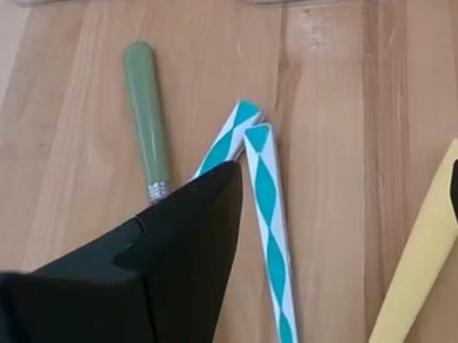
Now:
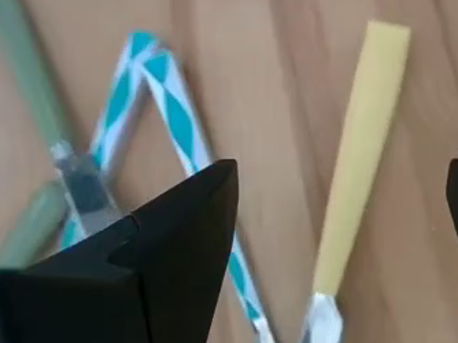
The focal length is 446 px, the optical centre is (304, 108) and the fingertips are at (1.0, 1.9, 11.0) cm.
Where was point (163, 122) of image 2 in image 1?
[251, 187]
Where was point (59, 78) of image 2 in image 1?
[170, 127]
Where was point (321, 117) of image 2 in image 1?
[393, 212]
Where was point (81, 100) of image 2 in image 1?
[184, 151]
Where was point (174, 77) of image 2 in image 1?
[270, 151]
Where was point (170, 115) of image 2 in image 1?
[258, 182]
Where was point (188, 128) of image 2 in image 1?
[272, 197]
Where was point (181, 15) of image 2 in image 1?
[284, 97]
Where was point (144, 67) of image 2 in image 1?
[245, 134]
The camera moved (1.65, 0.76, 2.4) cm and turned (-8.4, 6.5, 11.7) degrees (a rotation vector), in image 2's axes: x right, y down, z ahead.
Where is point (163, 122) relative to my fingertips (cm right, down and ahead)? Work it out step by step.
In image 1: (251, 187)
Lens distortion: small
With the camera's turn undone = (251, 187) rotated by (8.4, -6.5, -11.7) degrees = (211, 136)
Shift in x = 211 - 163 = 48 px
Pixels from centre = 211 - 304 = -93 px
Depth = (focal length × move right - pixels from centre × move ahead) / shift = (446 × 1.65 - (-93) × 2.4) / 48 = (735.9 - (-223.2)) / 48 = 959.1 / 48 = 20.0 cm
Right of the camera = (x - centre x) × depth / focal length = (163 - 304) × 20.0 / 446 = -6.3 cm
Down from the camera = (y - centre y) × depth / focal length = (122 - 108) × 20.0 / 446 = 0.6 cm
From the fingertips = (right, down, depth) - fingertips = (-6.3, 0.6, 20.0) - (1.0, 1.9, 11.0) = (-7.3, -1.3, 9.0) cm
Would the fingertips close on that exact spot? no
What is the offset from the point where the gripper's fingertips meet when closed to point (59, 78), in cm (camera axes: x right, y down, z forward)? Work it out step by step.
In image 1: (170, 127)
Lens distortion: small
With the camera's turn undone = (170, 127) rotated by (8.4, -6.5, -11.7) degrees = (113, 95)
Shift in x = 113 - 59 = 54 px
Pixels from centre = 113 - 304 = -191 px
Depth = (focal length × move right - pixels from centre × move ahead) / shift = (446 × 1.65 - (-191) × 2.4) / 54 = (735.9 - (-458.4)) / 54 = 1194.3 / 54 = 22.1 cm
Right of the camera = (x - centre x) × depth / focal length = (59 - 304) × 22.1 / 446 = -12.1 cm
Down from the camera = (y - centre y) × depth / focal length = (78 - 108) × 22.1 / 446 = -1.5 cm
From the fingertips = (right, down, depth) - fingertips = (-12.1, -1.5, 22.1) - (1.0, 1.9, 11.0) = (-13.1, -3.4, 11.1) cm
Would the fingertips close on that exact spot? no
